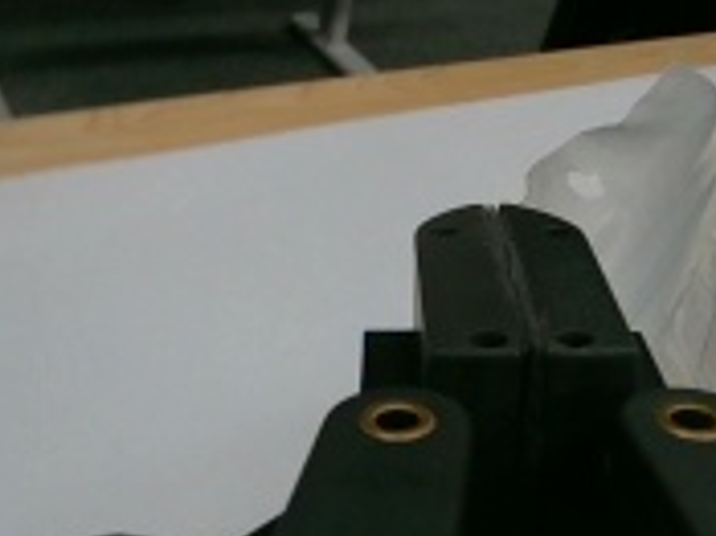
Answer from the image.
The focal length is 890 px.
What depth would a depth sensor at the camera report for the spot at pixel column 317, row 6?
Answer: 228.8 cm
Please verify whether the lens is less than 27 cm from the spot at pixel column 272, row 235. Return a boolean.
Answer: false
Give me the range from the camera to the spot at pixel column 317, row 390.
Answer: 31.1 cm
